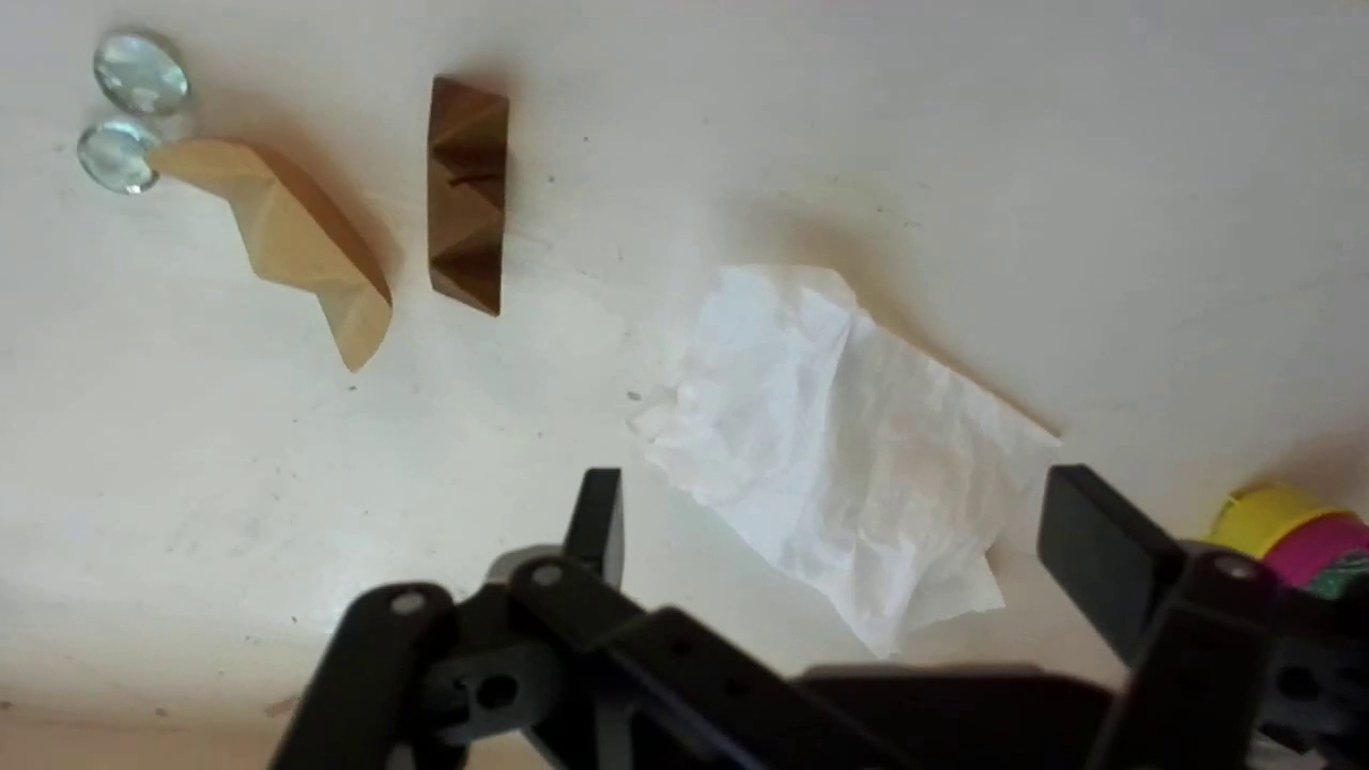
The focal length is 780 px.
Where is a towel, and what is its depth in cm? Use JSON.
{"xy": [844, 450], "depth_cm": 28.0}
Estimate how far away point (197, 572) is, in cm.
27.8
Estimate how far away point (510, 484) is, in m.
0.29
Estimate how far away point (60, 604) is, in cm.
27.3
